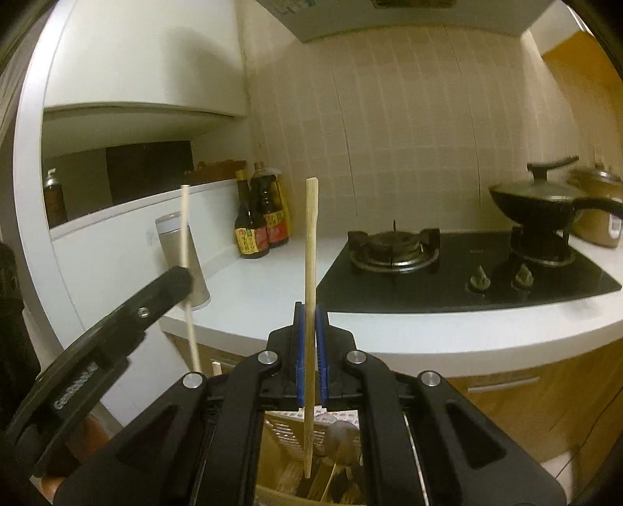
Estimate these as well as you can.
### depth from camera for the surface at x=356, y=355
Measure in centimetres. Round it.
About 8 centimetres.

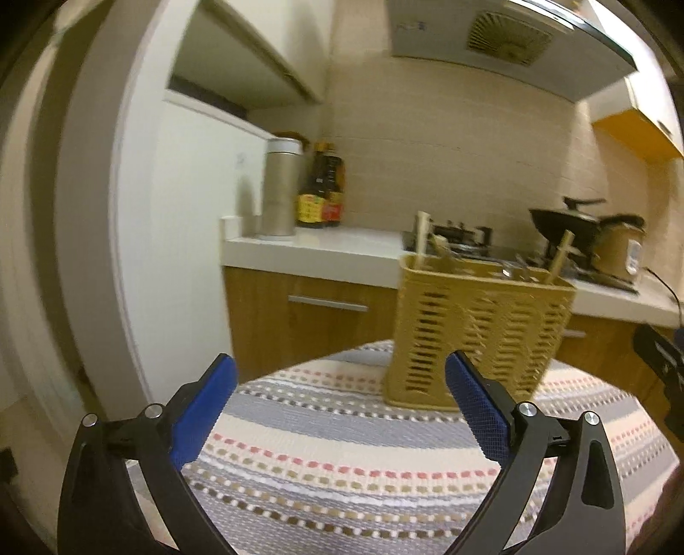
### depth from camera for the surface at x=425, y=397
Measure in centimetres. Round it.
About 24 centimetres.

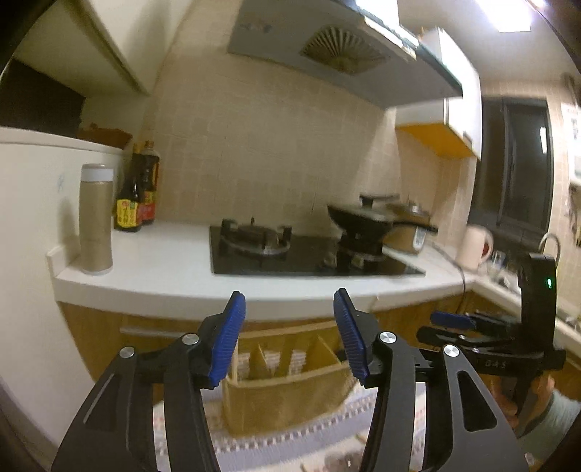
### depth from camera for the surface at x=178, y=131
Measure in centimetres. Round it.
About 72 centimetres.

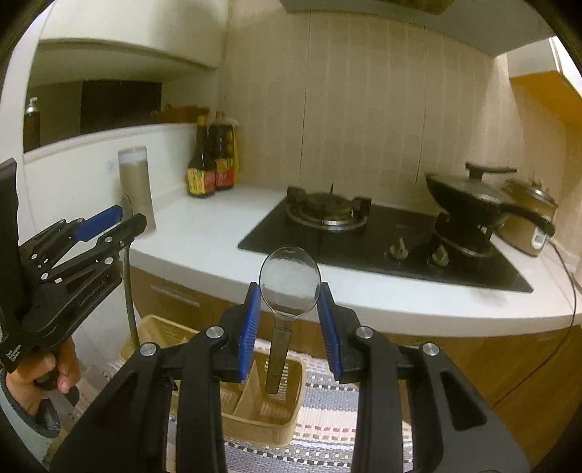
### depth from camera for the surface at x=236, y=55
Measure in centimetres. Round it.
About 66 centimetres.

